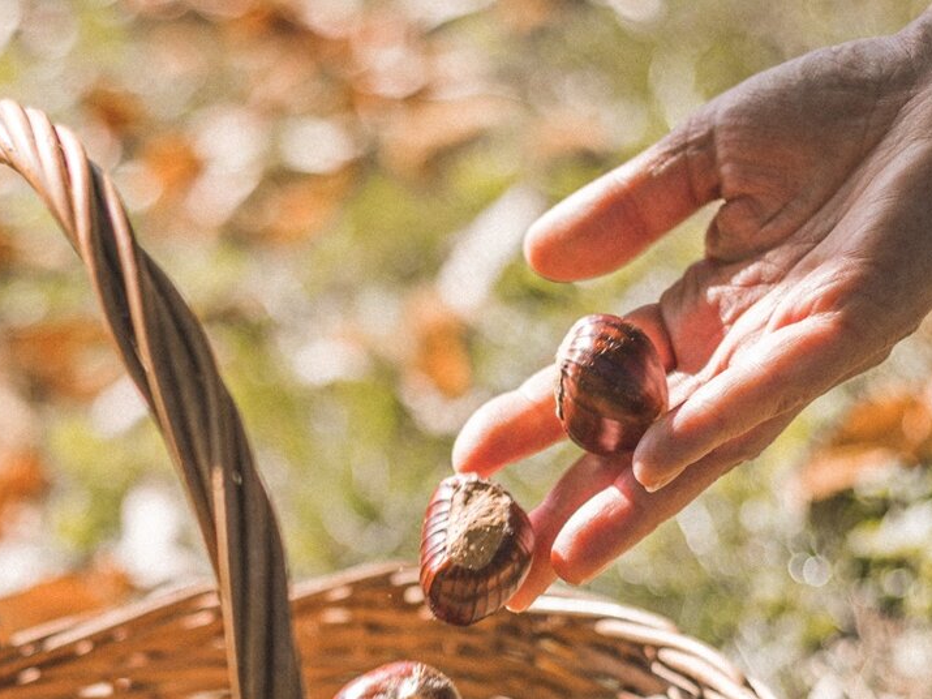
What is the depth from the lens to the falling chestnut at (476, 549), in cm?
93.2
